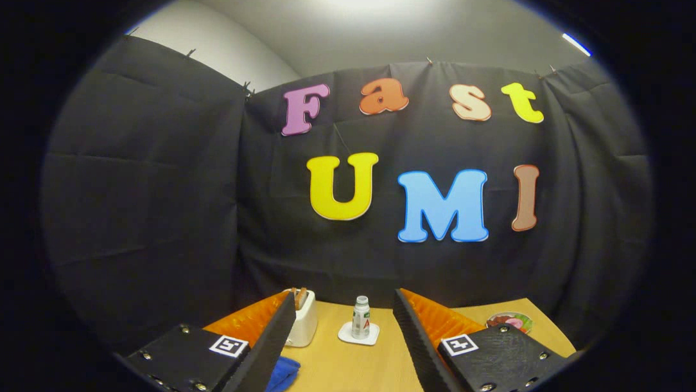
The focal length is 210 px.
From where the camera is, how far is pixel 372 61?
203.9 centimetres

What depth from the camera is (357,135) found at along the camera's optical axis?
32.97 inches

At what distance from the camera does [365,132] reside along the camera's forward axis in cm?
82.9

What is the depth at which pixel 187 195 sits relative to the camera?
646 millimetres

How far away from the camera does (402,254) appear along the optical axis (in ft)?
2.474

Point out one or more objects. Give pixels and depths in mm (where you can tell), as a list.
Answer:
- blue cloth (282, 376)
- small bottle (361, 316): 535 mm
- white toaster (303, 317): 465 mm

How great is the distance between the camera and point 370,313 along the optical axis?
688mm

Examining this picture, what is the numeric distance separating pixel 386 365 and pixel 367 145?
0.877 metres

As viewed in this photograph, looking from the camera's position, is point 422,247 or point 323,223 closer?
point 422,247

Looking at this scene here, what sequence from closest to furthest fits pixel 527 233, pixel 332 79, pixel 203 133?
pixel 527 233
pixel 203 133
pixel 332 79

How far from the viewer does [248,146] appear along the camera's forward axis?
3.114ft

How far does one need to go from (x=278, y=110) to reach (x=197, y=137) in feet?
1.419

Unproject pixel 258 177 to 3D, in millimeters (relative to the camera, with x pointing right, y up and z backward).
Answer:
(-422, 108, -931)

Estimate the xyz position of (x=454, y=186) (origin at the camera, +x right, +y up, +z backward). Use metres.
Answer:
(0.402, 0.049, -0.723)

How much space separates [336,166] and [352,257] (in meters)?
0.421

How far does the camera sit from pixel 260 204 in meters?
0.916

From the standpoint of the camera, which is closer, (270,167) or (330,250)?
(330,250)

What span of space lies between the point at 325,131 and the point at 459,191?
2.018 ft
